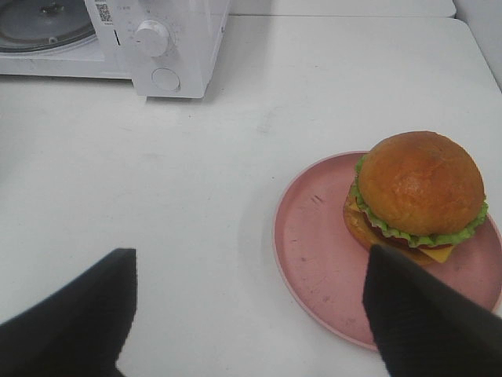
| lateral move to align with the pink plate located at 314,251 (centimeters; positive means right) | 6.8 |
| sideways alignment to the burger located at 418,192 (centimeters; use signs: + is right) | 13.8 |
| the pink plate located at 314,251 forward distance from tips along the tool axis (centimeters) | 23.4 |
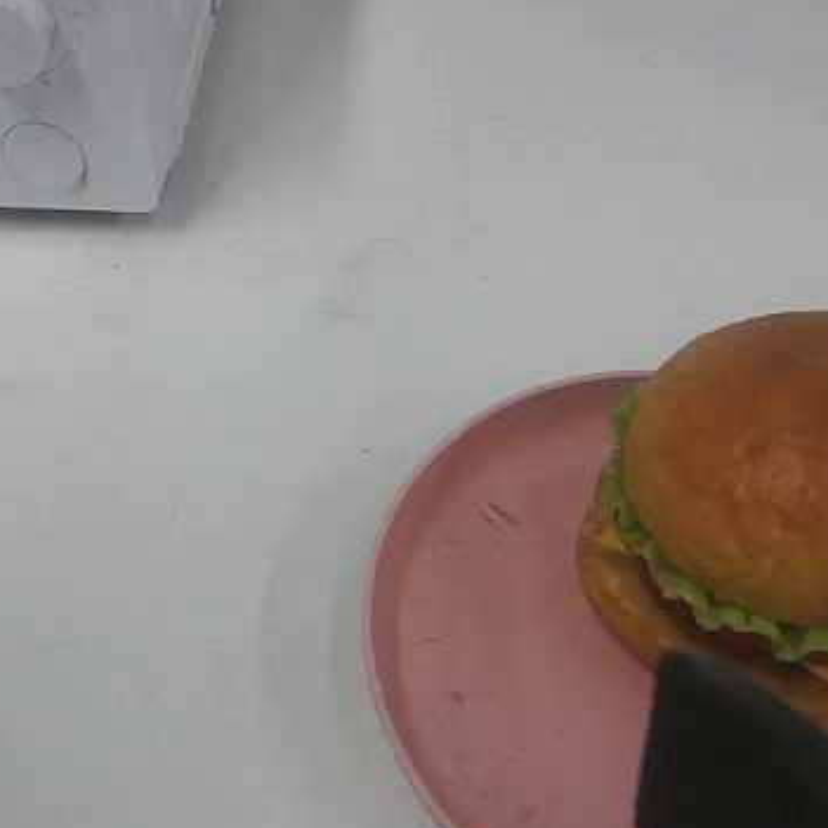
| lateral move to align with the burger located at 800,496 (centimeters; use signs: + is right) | 13.7 |
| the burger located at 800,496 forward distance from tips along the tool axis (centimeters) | 18.5 |
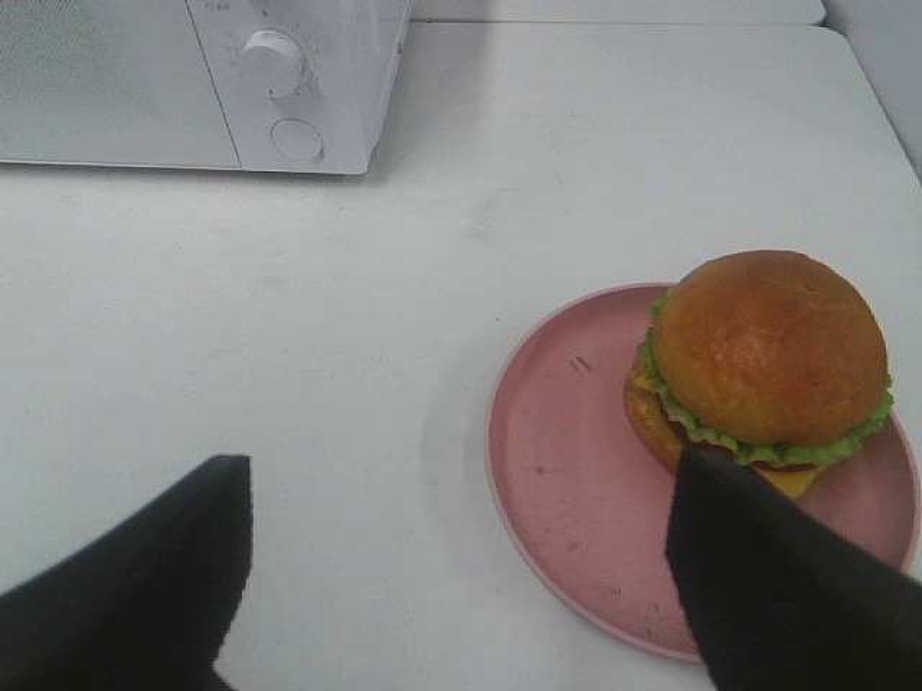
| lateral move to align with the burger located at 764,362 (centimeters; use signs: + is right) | 13.3 |
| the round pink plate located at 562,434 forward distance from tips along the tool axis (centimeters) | 24.8 |
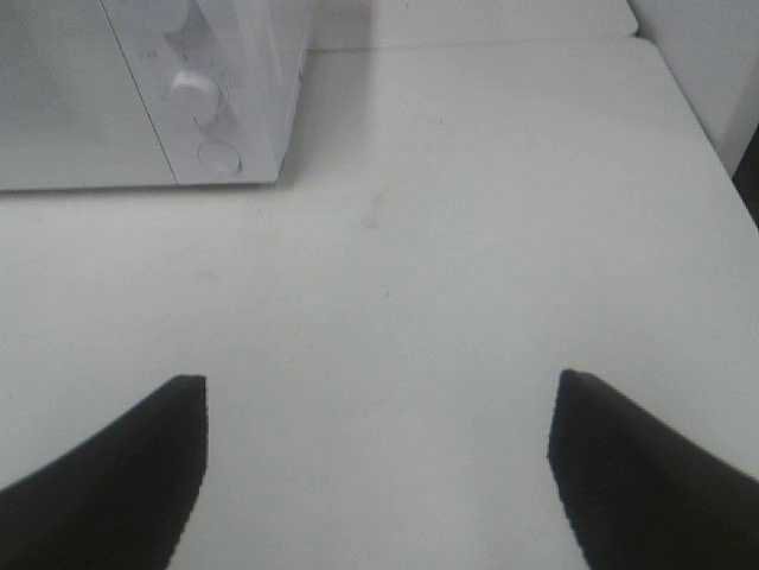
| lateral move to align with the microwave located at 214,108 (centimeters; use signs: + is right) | -11.9 |
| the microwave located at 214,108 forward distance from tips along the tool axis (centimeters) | 36.7 |
